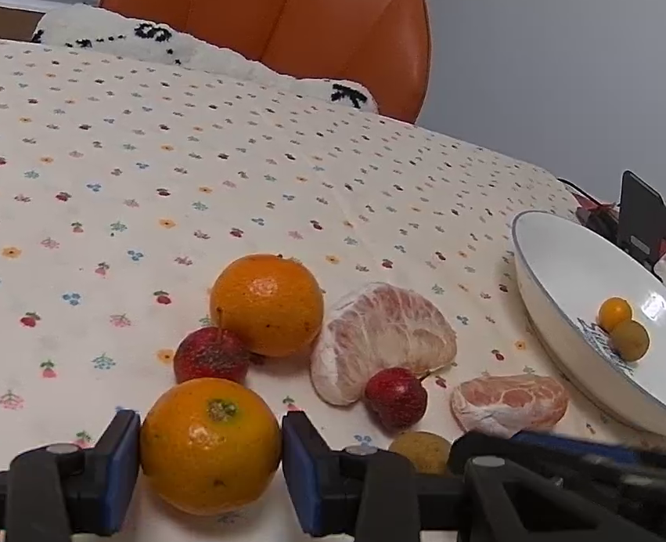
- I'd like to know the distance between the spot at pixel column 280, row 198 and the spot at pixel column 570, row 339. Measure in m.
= 0.182
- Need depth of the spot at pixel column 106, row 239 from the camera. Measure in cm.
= 24.5
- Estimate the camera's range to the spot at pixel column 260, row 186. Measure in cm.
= 34.4
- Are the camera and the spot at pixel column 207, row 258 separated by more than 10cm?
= Yes
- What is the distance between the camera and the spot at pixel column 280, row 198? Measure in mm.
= 341
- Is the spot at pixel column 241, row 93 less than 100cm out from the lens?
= Yes
